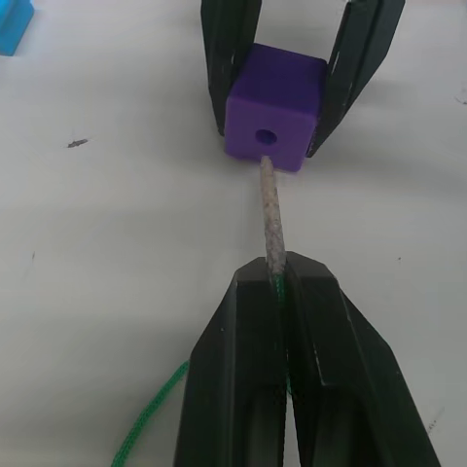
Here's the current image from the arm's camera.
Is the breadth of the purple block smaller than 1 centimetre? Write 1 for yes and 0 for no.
0
